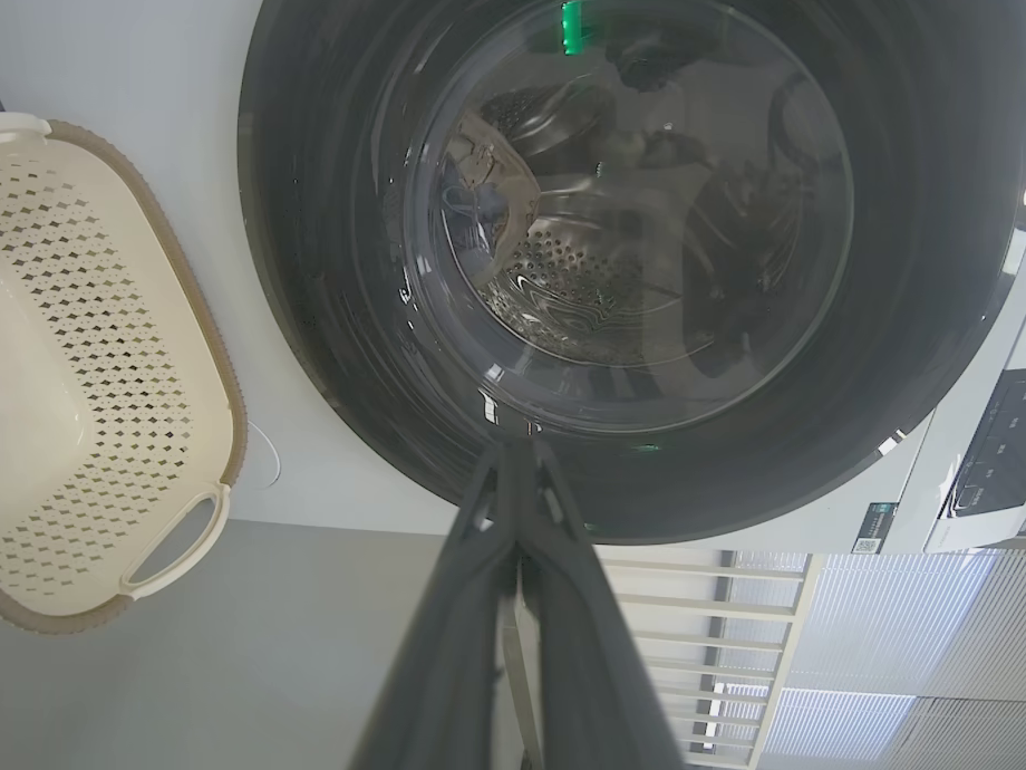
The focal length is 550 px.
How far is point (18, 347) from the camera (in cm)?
40.8
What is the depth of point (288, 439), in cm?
50.3
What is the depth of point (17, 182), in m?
0.338
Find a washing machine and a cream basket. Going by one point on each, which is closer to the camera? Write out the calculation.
Washing machine: at (728, 225), depth ≈ 37.1 cm
Cream basket: at (35, 417), depth ≈ 41.9 cm
Compare the depths: 37.1 < 41.9
Closer to the camera: washing machine
